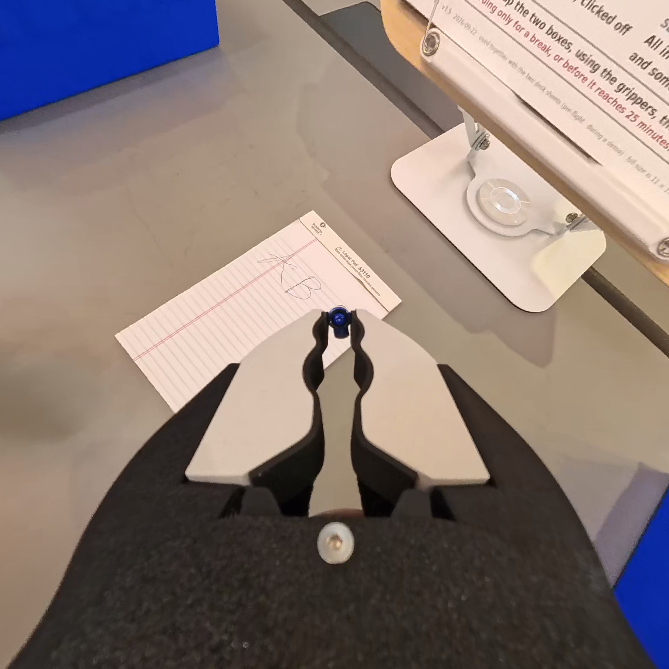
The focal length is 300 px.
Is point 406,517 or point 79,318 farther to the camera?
point 79,318

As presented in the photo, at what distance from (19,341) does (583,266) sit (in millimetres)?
521

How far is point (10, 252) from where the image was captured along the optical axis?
0.248m

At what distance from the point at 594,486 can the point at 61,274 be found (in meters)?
0.477

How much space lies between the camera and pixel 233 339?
247 millimetres

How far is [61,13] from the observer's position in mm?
258

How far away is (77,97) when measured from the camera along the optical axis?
1.018 feet

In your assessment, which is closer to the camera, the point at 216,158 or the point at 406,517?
the point at 406,517

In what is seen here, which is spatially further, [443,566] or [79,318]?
[79,318]

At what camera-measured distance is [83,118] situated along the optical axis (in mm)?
302

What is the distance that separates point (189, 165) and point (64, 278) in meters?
0.154

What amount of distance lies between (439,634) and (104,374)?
265 mm

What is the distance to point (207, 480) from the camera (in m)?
0.063

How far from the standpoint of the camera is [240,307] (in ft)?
0.842

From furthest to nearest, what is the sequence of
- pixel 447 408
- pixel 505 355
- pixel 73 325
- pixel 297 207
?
pixel 297 207 → pixel 505 355 → pixel 73 325 → pixel 447 408

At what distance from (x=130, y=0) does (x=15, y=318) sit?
0.305 m

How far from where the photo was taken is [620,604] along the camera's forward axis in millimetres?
209

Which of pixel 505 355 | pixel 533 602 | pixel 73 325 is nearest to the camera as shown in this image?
pixel 533 602

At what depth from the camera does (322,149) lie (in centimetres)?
33.1

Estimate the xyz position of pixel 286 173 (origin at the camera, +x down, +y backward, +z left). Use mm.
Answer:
(-168, -314, 50)

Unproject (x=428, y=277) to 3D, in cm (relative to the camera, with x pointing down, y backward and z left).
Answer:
(-5.7, -29.5, -9.4)

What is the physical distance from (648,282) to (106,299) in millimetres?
544

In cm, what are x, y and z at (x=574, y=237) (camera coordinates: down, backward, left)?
(-10.9, -33.2, -27.1)
